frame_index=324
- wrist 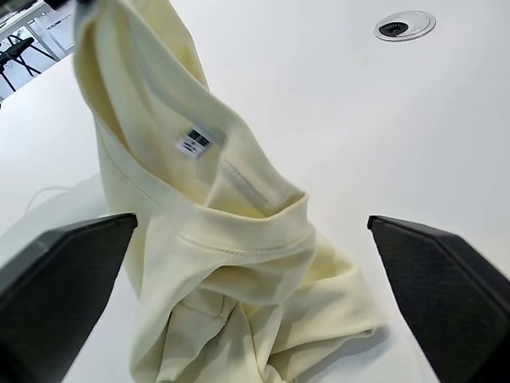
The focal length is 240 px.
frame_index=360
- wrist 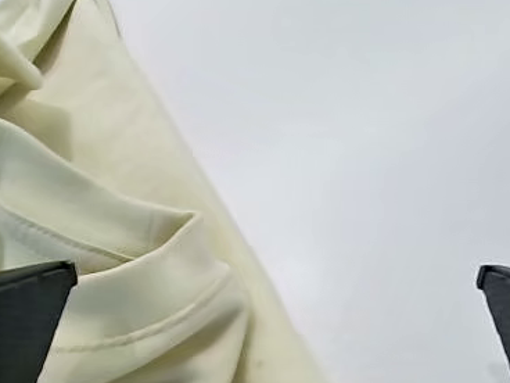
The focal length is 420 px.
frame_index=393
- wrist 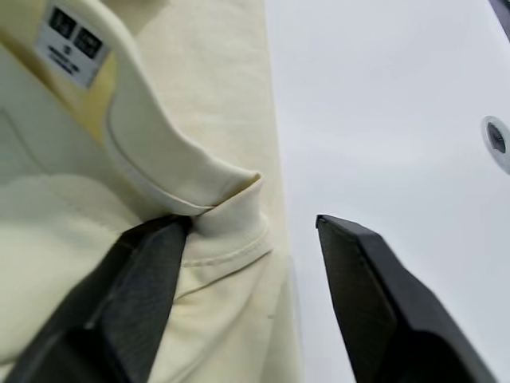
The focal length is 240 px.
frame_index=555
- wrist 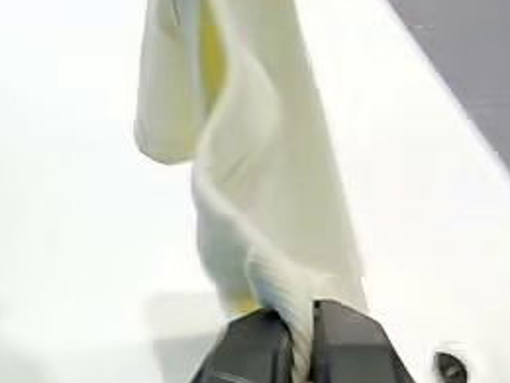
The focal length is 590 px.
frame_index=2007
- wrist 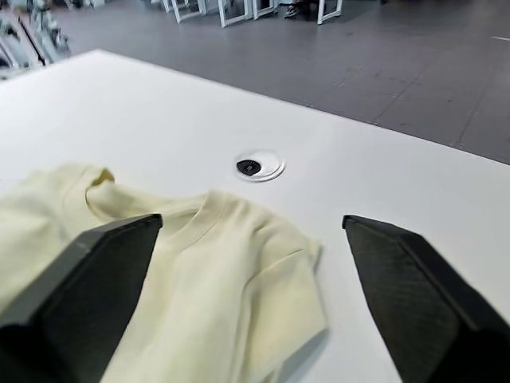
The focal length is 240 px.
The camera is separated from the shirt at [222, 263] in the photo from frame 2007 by 179 mm.
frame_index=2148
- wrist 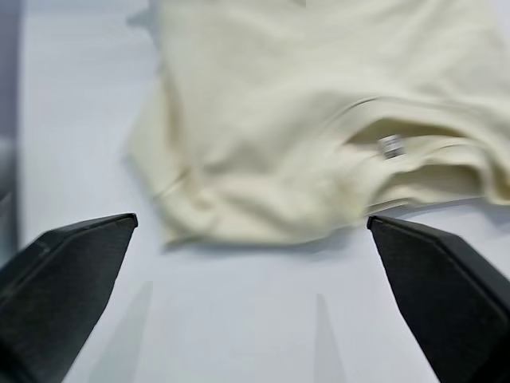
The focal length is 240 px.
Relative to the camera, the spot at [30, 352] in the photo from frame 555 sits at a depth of 365 mm.
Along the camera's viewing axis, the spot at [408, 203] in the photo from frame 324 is 163 mm out.
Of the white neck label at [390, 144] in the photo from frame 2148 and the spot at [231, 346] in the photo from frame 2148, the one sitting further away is the white neck label at [390, 144] in the photo from frame 2148.
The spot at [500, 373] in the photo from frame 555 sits 383 mm from the camera.
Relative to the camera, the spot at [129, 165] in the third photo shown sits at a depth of 76 mm.
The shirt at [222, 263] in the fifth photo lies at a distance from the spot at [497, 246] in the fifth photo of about 208 mm.
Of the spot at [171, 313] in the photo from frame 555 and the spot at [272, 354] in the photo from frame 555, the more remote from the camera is the spot at [171, 313] in the photo from frame 555.
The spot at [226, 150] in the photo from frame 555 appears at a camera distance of 121 mm.
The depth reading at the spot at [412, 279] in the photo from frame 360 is 127 mm.
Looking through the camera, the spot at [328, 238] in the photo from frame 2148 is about 154 mm away.
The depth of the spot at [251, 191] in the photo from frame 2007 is 238 mm.
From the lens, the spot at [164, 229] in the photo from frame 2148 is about 145 mm away.
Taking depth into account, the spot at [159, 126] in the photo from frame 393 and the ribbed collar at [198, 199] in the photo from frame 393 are 29 mm apart.
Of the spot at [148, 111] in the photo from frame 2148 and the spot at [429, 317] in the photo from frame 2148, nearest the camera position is the spot at [429, 317] in the photo from frame 2148.
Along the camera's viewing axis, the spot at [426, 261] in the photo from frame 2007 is 62 mm out.
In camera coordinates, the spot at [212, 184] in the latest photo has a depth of 152 mm.
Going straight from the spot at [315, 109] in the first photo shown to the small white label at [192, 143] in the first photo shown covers 162 mm.
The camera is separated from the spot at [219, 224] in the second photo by 159 mm.
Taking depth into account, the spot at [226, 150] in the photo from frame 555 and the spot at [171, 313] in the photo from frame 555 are 294 mm apart.
